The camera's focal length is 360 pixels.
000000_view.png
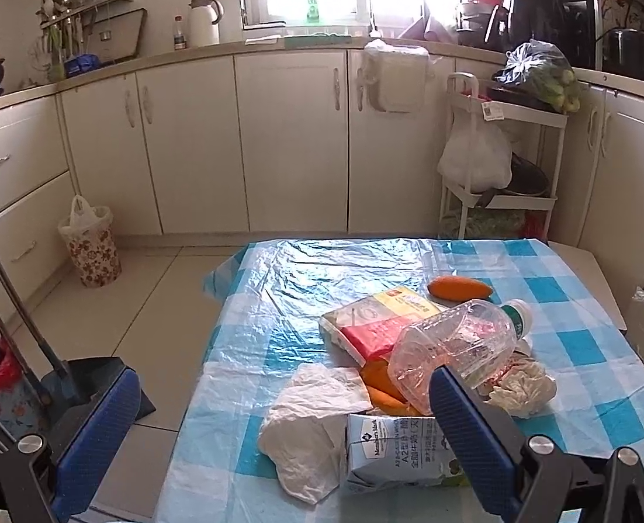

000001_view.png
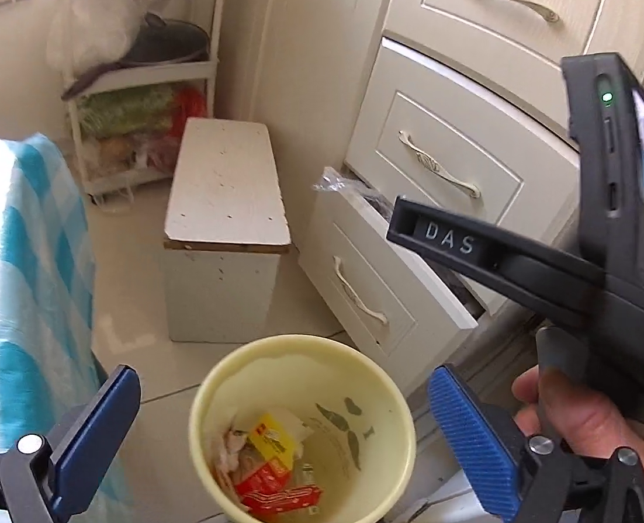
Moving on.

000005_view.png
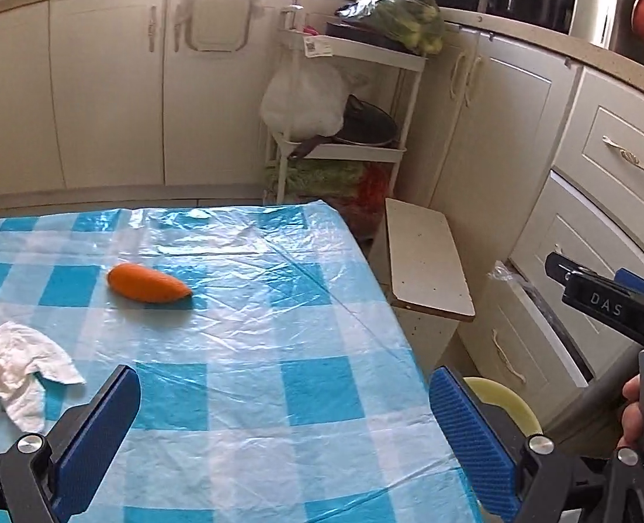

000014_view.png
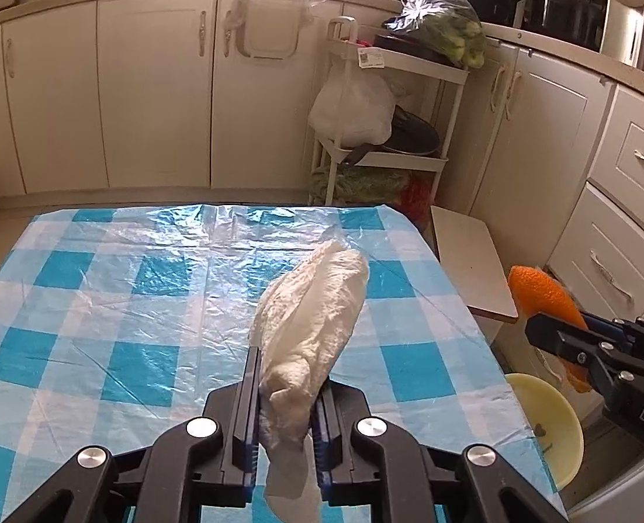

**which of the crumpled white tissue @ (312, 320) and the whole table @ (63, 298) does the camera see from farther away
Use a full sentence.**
Checking the crumpled white tissue @ (312, 320) against the whole table @ (63, 298), the farther from the camera turns out to be the whole table.

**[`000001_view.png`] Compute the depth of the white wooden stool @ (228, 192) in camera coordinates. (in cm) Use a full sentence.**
The distance between the lens and the white wooden stool @ (228, 192) is 52.0 cm.

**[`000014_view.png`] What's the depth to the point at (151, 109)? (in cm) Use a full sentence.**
The distance between the lens and the point at (151, 109) is 96.1 cm.

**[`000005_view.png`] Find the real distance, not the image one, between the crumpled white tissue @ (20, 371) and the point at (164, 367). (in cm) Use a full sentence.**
distance from the crumpled white tissue @ (20, 371) to the point at (164, 367) is roughly 12.0 cm

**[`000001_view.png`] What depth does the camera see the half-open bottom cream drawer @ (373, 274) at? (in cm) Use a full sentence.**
The picture puts the half-open bottom cream drawer @ (373, 274) at a depth of 52.0 cm.

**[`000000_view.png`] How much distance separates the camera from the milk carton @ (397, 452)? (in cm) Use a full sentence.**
The camera sees the milk carton @ (397, 452) at a depth of 19.8 cm.

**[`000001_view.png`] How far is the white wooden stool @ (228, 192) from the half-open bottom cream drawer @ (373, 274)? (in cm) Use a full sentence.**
A straight line from the white wooden stool @ (228, 192) to the half-open bottom cream drawer @ (373, 274) would be 24.7 cm long.

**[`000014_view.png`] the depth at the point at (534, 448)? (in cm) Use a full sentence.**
The point at (534, 448) is at a depth of 22.8 cm.

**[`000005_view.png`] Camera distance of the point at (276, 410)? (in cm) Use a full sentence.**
In camera coordinates, the point at (276, 410) has a depth of 23.7 cm.

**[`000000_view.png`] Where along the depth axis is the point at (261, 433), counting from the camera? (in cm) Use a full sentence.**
From the look of it, the point at (261, 433) is 24.1 cm from the camera.

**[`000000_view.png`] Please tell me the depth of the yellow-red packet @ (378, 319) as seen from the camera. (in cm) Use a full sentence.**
The yellow-red packet @ (378, 319) lies at roughly 35.0 cm from the camera.

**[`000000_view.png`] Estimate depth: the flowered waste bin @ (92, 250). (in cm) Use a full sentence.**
The range from the camera to the flowered waste bin @ (92, 250) is 110.1 cm.

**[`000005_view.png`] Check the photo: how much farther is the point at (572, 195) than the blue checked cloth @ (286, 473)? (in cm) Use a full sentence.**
Subtracting the depth of the blue checked cloth @ (286, 473) from that of the point at (572, 195) gives 33.6 cm.

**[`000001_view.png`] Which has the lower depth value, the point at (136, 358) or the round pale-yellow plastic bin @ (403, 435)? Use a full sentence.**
Depth-wise, of the point at (136, 358) and the round pale-yellow plastic bin @ (403, 435), the nearer is the round pale-yellow plastic bin @ (403, 435).

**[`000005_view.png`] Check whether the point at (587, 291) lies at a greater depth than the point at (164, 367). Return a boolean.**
False

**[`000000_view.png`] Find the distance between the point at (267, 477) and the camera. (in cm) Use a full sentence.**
Measured from the camera, the point at (267, 477) is 22.7 cm away.

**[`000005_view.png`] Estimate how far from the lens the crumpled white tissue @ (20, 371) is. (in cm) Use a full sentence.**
The crumpled white tissue @ (20, 371) lies at roughly 19.0 cm from the camera.

